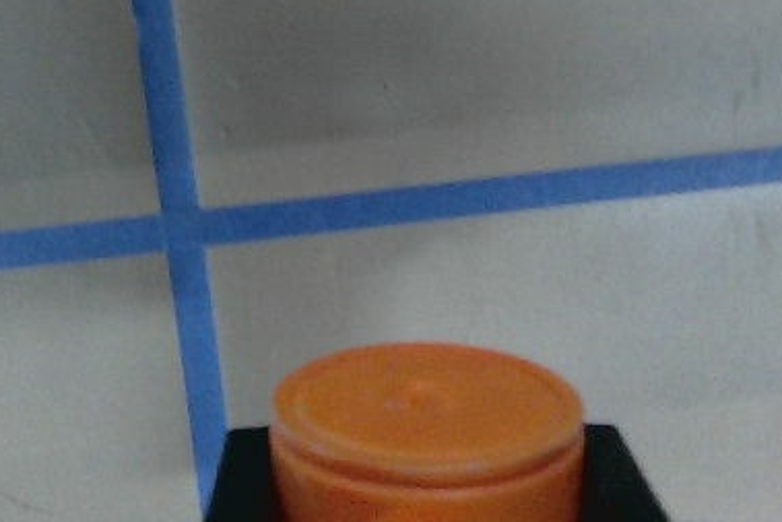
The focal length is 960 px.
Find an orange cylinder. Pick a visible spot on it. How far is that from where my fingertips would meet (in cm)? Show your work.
Where the fingertips would meet: pixel (430, 472), depth ≈ 16.0 cm
Orange cylinder: pixel (426, 457), depth ≈ 12.6 cm
Ahead = object depth − fingertip depth = 12.6 − 16.0 = -3.4 cm
Right of the fingertips ≈ -0.3 cm
Down from the fingertips ≈ -1.4 cm
Total distance = √(ahead² + right² + down²) = √((-3.4)² + (-0.3)² + (-1.4)²) = 3.7 cm
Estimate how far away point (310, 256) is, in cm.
24.9
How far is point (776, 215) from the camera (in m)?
0.260
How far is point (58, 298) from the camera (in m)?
0.244
